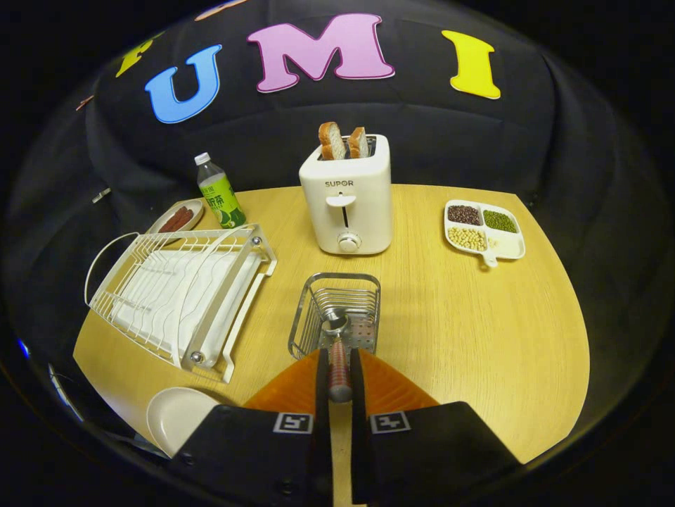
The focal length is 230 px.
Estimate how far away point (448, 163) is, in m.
0.544
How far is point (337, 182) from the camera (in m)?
0.264
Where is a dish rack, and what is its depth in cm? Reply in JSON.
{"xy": [337, 312], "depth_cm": 27.4}
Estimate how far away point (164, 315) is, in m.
0.305
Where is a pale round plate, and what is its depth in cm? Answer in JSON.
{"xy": [181, 405], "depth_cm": 18.8}
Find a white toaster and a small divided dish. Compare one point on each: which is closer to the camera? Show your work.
White toaster: pixel (346, 185), depth ≈ 26.4 cm
Small divided dish: pixel (506, 247), depth ≈ 31.4 cm
Depths: 26.4 < 31.4
Closer to the camera: white toaster
